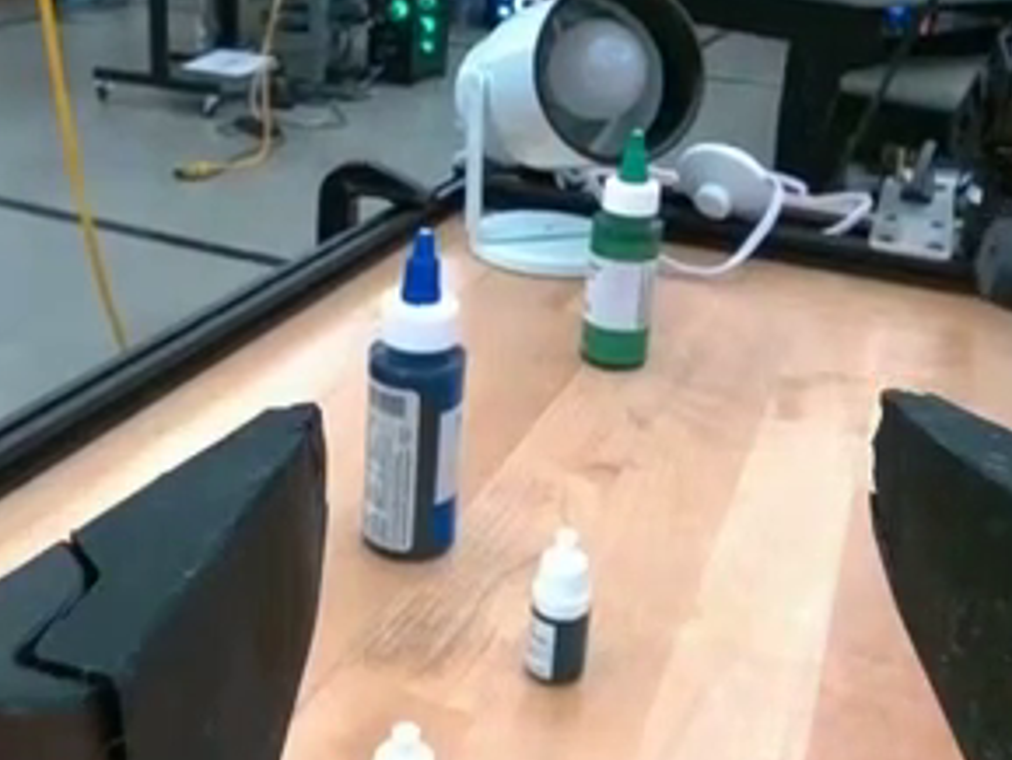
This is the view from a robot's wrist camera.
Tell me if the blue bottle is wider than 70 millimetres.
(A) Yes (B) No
B
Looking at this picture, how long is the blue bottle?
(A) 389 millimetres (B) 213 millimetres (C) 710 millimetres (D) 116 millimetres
D
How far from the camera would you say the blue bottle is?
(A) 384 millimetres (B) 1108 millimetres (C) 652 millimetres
A
